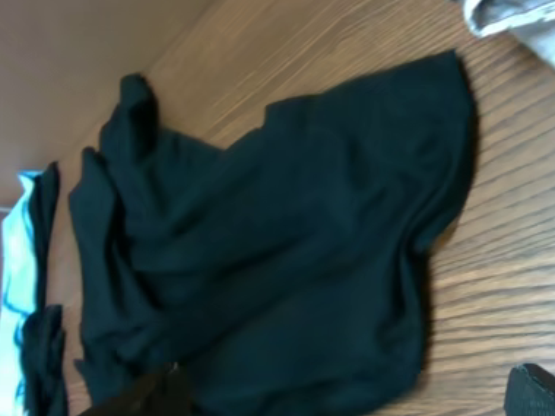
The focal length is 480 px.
left or right the black garment @ (254,243):
Left.
the black garment @ (254,243) camera range:
364 mm.
